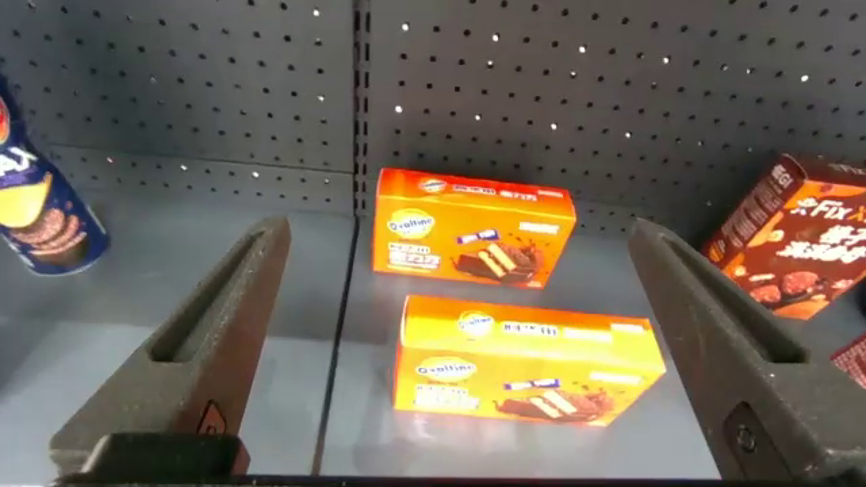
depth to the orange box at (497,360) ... 0.30 meters
